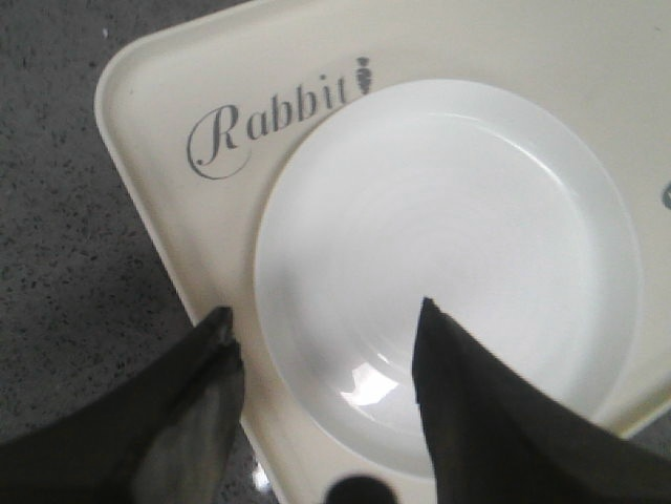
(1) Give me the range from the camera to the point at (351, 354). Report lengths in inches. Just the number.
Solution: 9.0
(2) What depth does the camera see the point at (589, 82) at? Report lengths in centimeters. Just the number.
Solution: 28.0
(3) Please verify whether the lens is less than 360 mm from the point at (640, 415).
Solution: yes
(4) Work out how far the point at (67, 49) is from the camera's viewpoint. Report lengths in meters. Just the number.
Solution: 0.227
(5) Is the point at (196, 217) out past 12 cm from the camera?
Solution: yes
